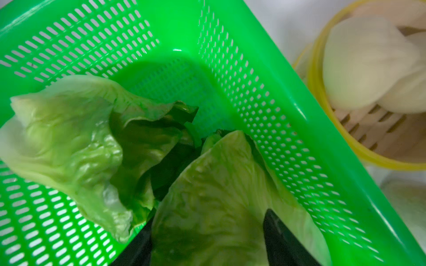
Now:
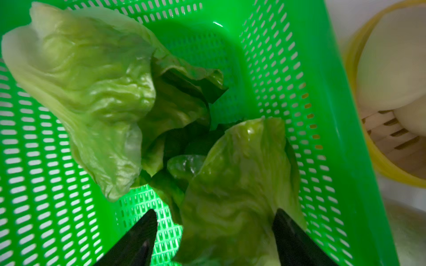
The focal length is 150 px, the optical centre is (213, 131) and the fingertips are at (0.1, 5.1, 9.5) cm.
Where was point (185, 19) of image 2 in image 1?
[148, 57]
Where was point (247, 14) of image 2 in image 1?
[197, 34]
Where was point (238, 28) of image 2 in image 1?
[196, 47]
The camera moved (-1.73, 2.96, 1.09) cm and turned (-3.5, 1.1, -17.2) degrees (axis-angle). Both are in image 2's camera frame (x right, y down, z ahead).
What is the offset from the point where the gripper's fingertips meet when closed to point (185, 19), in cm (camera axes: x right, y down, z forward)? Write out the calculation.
In image 1: (148, 57)
Lens distortion: small, but non-square pixels can throw off triangulation
Depth by eye ≈ 18.2 cm
Right of the camera ≈ -3.4 cm
Down from the camera ≈ -12.7 cm
From the fingertips = (right, down, depth) − fingertips = (-3.4, -12.7, 18.2) − (0.1, 5.1, 9.5) = (-3.5, -17.8, 8.7) cm
Would closing now pinch that exact spot? no
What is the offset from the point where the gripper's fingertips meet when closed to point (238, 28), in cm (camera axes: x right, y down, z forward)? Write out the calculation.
In image 1: (196, 47)
Lens distortion: small, but non-square pixels can throw off triangulation
Depth by eye ≈ 17.4 cm
Right of the camera ≈ 2.9 cm
Down from the camera ≈ -11.2 cm
From the fingertips = (right, down, depth) − fingertips = (2.9, -11.2, 17.4) − (0.1, 5.1, 9.5) = (2.8, -16.3, 7.9) cm
Would closing now pinch that exact spot? no
